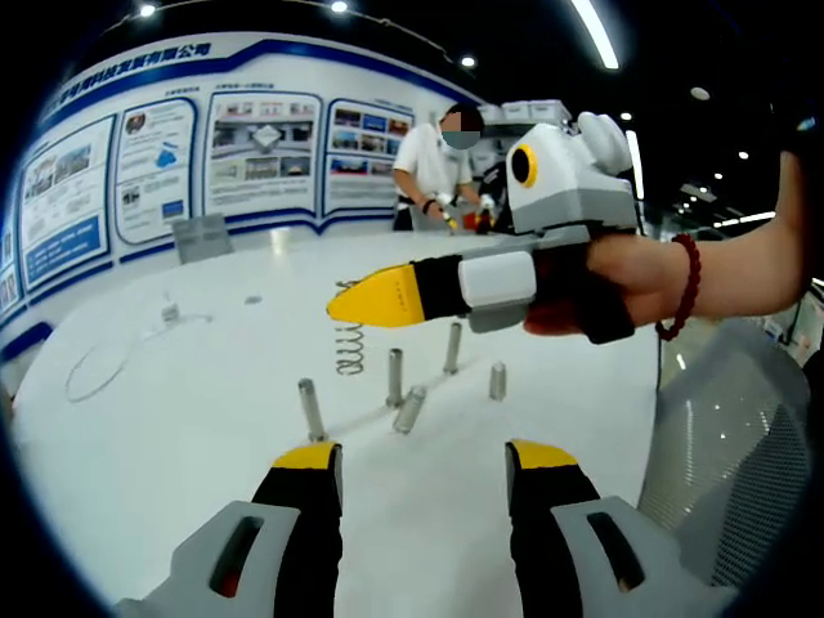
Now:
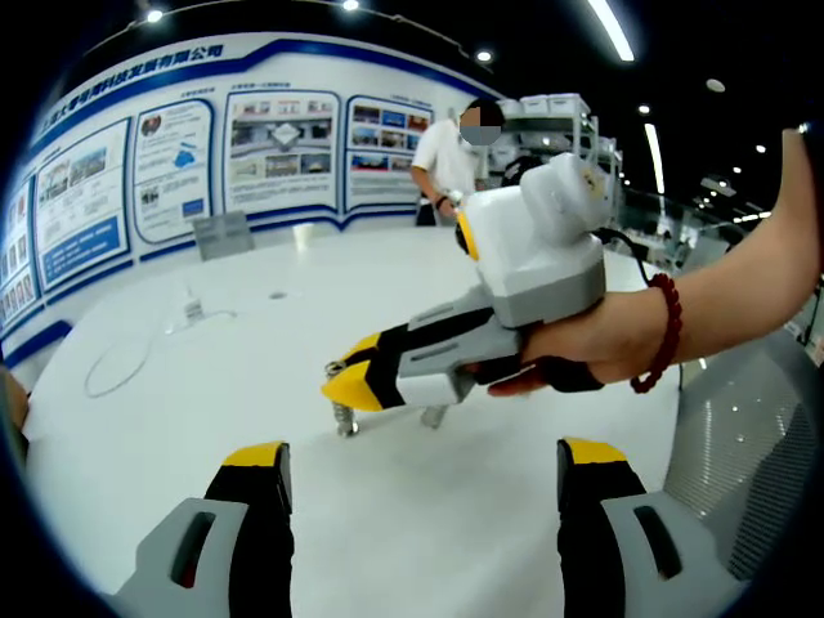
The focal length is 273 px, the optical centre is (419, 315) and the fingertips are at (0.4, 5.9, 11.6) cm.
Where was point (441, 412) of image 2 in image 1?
[413, 415]
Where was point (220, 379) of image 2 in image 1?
[197, 384]
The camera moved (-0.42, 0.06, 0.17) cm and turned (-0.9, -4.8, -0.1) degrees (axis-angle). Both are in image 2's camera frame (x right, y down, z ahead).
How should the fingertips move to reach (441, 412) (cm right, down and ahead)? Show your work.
In image 1: (413, 415)
Lens distortion: small
With the camera's turn undone = (413, 415) rotated by (0.9, 4.8, 0.1) degrees = (436, 410)
Parallax in x = 436 - 441 = -5 px, too small to triangulate
Estimated depth ~ 22.6 cm
Right of the camera ~ 1.9 cm
Down from the camera ~ 8.4 cm
From the fingertips = (right, down, depth) - fingertips = (1.9, 8.4, 22.6) - (0.4, 5.9, 11.6) = (1.5, 2.5, 11.0) cm
Between the fingers? no
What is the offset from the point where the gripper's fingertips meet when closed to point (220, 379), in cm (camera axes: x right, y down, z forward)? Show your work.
In image 1: (197, 384)
Lens distortion: too large to triangulate
Estimated depth ~ 24.6 cm
Right of the camera ~ -22.7 cm
Down from the camera ~ 7.3 cm
From the fingertips = (right, down, depth) - fingertips = (-22.7, 7.3, 24.6) - (0.4, 5.9, 11.6) = (-23.1, 1.4, 13.0) cm
Between the fingers? no
